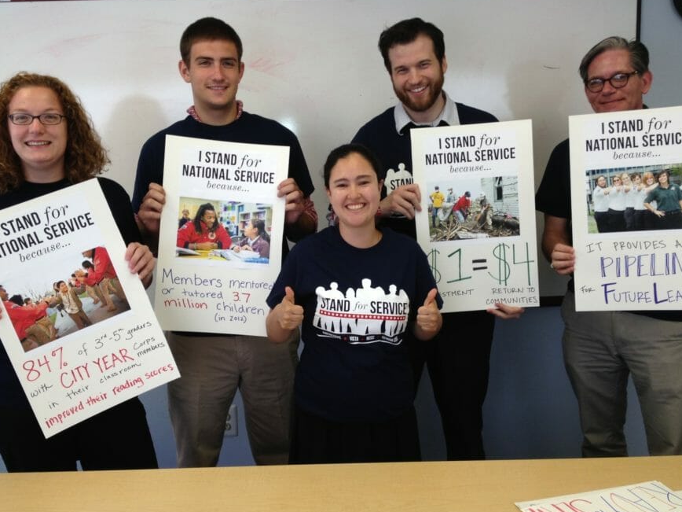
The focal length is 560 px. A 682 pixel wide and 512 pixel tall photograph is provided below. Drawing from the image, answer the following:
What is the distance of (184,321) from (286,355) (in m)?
0.41

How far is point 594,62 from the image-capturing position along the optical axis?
6.29 ft

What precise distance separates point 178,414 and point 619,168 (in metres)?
1.71

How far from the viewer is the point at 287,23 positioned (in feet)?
7.97

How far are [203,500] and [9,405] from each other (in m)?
0.74

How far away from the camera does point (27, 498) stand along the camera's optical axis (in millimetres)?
1192

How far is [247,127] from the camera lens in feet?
6.44

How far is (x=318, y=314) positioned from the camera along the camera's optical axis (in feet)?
5.40

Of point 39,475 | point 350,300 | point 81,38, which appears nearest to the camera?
point 39,475

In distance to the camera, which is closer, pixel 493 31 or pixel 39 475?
pixel 39 475

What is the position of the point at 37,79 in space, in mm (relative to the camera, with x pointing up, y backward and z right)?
(503, -1610, -869)

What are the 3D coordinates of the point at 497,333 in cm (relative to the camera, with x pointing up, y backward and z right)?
(-37, -265, 74)

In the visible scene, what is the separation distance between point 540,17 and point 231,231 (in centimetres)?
168

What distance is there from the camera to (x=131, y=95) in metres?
2.45

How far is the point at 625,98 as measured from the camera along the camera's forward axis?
1899mm

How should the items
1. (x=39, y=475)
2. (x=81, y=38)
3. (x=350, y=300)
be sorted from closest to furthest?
(x=39, y=475), (x=350, y=300), (x=81, y=38)

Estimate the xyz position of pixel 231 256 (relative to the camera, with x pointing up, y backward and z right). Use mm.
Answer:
(0, -1842, -360)

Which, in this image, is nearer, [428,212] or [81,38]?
[428,212]

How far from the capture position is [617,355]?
1.97 metres

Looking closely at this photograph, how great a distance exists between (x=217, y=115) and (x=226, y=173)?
0.83 feet

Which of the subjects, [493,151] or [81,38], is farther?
[81,38]

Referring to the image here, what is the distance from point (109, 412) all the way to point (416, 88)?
145cm

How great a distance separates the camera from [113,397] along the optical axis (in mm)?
1509
